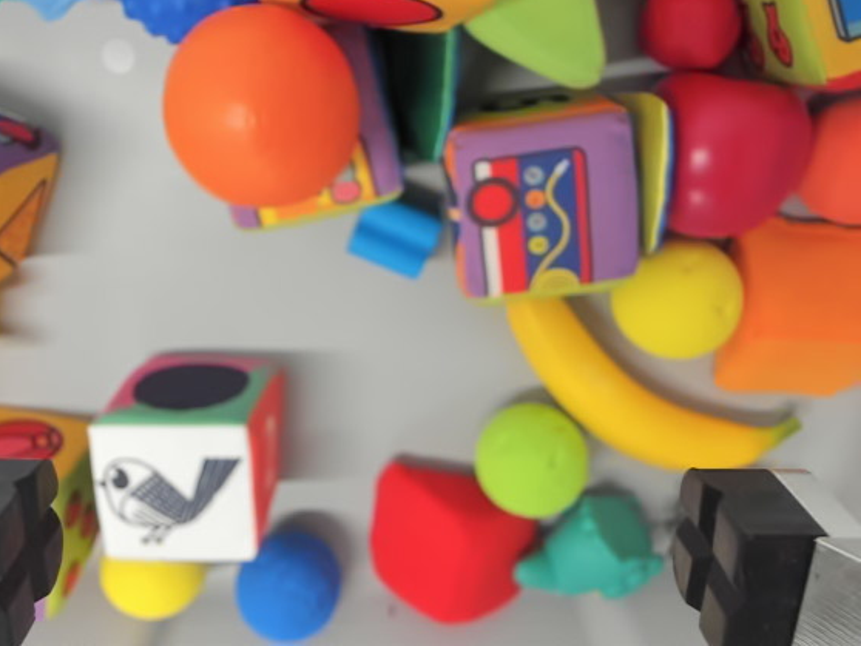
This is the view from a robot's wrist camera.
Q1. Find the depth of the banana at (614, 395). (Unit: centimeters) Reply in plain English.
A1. Seen from the camera, the banana at (614, 395) lies at a depth of 42 centimeters.

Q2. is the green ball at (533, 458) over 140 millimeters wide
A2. no

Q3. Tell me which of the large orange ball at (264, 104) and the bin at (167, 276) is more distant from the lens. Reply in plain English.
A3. Comparing the large orange ball at (264, 104) with the bin at (167, 276), the object at greater depth is the bin.

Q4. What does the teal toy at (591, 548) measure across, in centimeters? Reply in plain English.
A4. The breadth of the teal toy at (591, 548) is about 7 centimeters.

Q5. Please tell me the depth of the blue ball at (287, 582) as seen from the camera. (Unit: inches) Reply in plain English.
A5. The range from the camera to the blue ball at (287, 582) is 17 inches.

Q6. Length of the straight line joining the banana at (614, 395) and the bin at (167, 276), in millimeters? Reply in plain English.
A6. Taking depth into account, the banana at (614, 395) and the bin at (167, 276) are 254 millimeters apart.

